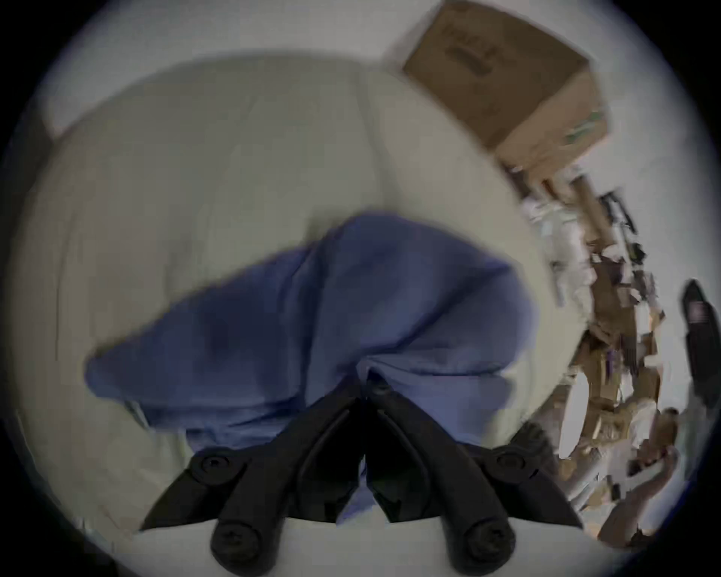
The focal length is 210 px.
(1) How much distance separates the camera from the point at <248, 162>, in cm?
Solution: The point at <248, 162> sits about 17.4 centimeters away.
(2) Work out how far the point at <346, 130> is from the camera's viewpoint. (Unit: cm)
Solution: About 22.9 centimeters from the camera.
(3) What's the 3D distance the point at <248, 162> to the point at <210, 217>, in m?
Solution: It comes to 0.072 meters.
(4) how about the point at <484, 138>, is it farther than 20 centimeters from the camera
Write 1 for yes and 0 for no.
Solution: 1
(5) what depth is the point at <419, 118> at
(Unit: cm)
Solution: Depth: 30.4 centimeters.
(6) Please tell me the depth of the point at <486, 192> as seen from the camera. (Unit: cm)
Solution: Roughly 30.9 centimeters.
